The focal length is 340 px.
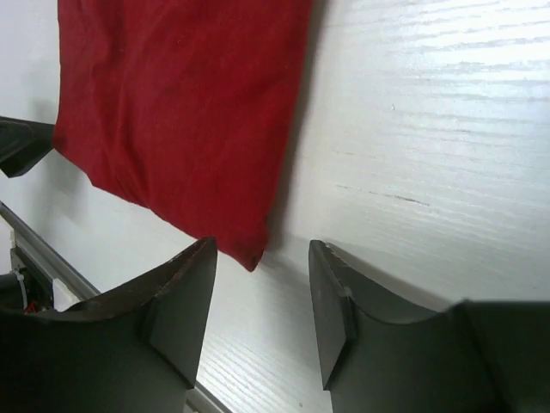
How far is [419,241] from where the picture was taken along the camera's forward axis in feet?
0.399

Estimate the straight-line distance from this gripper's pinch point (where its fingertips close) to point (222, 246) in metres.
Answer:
0.029

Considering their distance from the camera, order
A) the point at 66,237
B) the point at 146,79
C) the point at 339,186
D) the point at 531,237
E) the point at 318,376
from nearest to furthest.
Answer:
the point at 531,237 < the point at 339,186 < the point at 318,376 < the point at 146,79 < the point at 66,237

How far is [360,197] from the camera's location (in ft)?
0.443

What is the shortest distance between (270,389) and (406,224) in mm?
124

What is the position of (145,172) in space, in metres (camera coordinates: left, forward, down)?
(0.079, 0.205, -0.024)

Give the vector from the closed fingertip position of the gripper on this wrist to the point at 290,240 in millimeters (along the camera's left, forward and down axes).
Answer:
(-14, 13, -3)

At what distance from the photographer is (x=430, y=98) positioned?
11.3cm

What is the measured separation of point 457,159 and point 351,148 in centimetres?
3.9

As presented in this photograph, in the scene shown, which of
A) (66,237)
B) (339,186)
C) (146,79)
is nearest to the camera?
(339,186)

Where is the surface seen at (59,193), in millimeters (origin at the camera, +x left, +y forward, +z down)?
(244, 377, -21)

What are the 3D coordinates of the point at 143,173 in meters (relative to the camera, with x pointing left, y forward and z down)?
(0.081, 0.207, -0.024)

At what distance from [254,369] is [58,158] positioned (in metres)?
0.319

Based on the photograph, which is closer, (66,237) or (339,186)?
(339,186)

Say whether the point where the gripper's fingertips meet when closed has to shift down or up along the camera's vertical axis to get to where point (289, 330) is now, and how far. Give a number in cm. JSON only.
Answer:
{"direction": "down", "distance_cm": 4.4}

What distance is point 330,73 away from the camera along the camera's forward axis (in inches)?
5.36

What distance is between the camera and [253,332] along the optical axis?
0.189 metres

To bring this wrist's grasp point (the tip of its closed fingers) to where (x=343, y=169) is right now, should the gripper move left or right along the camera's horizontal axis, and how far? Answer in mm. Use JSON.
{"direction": "right", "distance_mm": 34}

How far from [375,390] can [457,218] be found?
0.238 feet

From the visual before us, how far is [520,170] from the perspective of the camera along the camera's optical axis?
0.326 ft

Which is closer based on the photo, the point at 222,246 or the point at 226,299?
the point at 222,246

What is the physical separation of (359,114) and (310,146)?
0.026 meters

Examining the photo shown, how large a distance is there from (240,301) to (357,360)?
5.21 inches

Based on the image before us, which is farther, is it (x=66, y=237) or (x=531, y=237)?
(x=66, y=237)

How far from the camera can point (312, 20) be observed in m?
0.138

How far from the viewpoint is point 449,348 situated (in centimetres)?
3.8

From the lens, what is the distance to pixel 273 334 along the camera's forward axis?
17.8 centimetres
